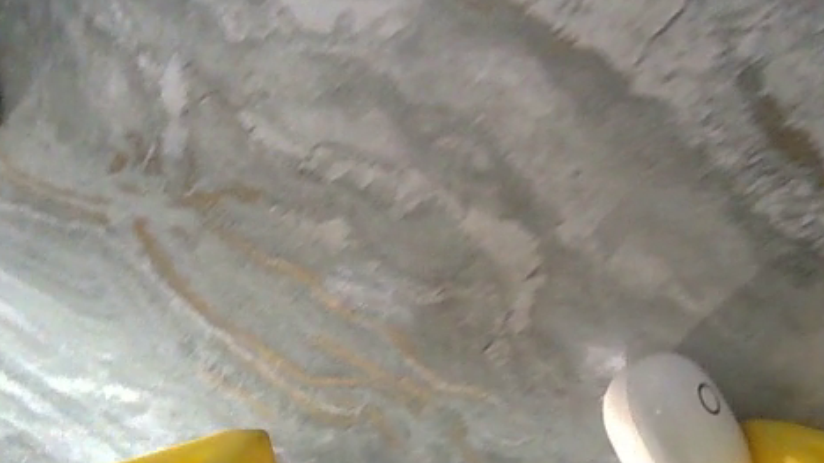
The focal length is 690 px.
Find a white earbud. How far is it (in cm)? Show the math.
Position in the image: (680, 451)
Opposite edges: (617, 457), (746, 439)
Span in the image = sqrt((746 - 617)**2 + (457 - 439)**2) = 130 px
Physical span ~ 1.6 cm
Distance = focal length * physical span / span in the image = 690 * 1.6 / 130 = 8.5 cm
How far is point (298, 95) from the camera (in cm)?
10.4
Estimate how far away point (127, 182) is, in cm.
12.1
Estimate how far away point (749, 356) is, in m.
0.09
